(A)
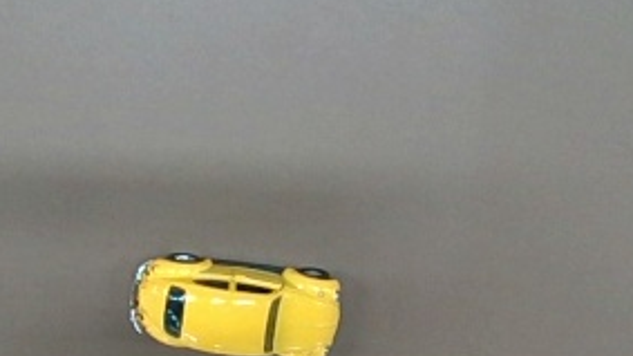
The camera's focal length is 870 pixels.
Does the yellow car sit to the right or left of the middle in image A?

Left

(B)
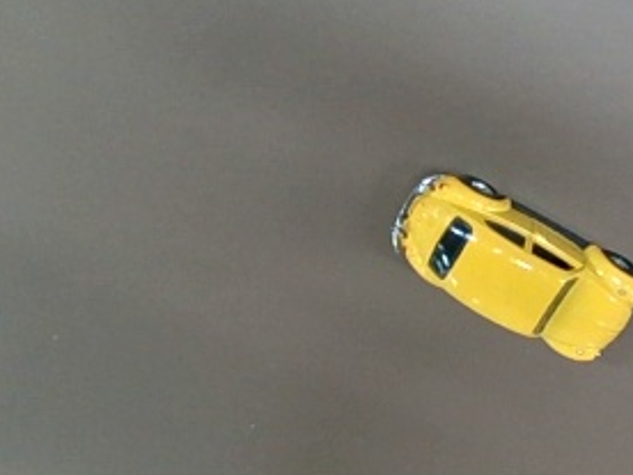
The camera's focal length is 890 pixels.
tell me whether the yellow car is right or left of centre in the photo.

Right

